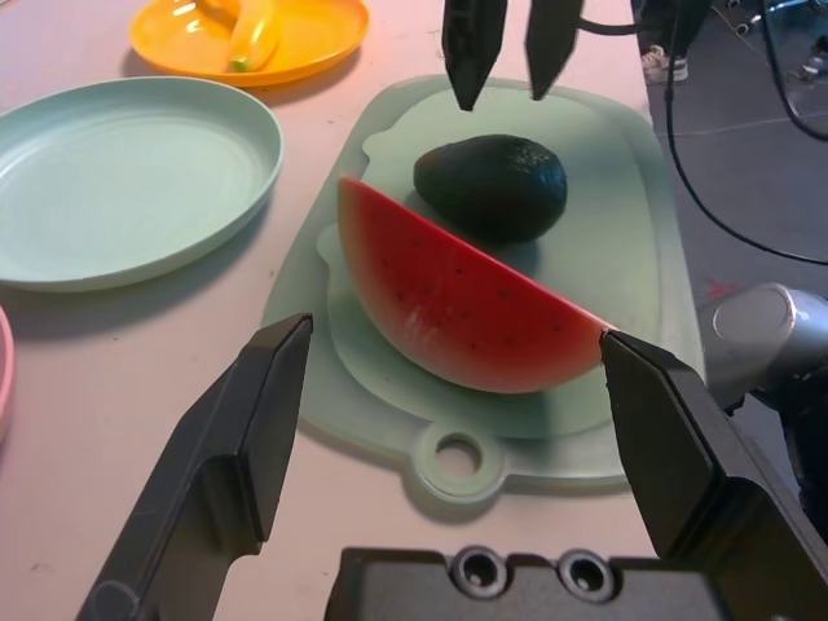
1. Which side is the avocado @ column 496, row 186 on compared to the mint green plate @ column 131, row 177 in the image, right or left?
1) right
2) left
1) right
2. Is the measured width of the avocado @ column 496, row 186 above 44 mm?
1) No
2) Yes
2) Yes
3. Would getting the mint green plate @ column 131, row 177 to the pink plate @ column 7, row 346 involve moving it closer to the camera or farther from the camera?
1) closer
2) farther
1) closer
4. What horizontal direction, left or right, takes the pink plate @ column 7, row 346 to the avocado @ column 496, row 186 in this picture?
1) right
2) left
1) right
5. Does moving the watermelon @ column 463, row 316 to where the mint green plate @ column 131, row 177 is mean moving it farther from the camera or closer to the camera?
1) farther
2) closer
1) farther
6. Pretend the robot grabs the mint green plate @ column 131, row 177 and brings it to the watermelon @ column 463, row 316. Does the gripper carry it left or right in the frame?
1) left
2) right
2) right
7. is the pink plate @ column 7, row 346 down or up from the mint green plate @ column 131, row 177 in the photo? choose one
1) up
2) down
2) down
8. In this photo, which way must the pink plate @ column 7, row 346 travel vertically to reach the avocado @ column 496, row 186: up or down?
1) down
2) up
2) up
